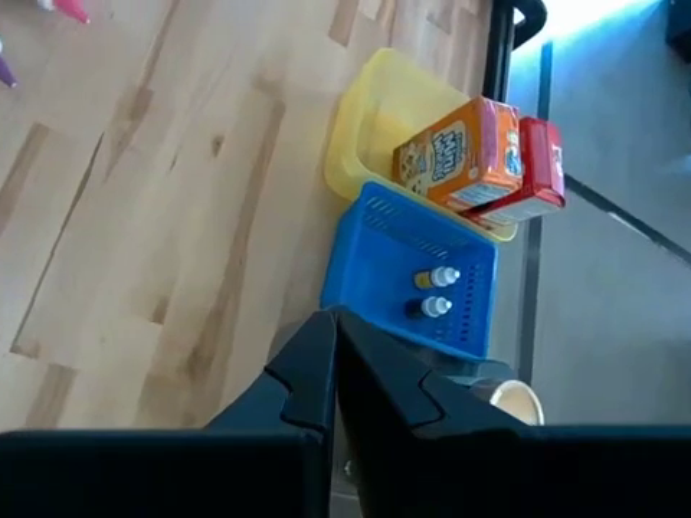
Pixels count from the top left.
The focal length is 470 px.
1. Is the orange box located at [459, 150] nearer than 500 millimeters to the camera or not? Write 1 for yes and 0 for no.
1
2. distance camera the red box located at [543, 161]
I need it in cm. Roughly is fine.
40 centimeters.
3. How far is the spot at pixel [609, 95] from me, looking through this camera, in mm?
2496 millimeters.
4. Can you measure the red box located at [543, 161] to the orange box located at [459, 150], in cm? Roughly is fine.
7 centimeters.
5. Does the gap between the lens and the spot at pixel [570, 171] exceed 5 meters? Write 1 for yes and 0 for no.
0
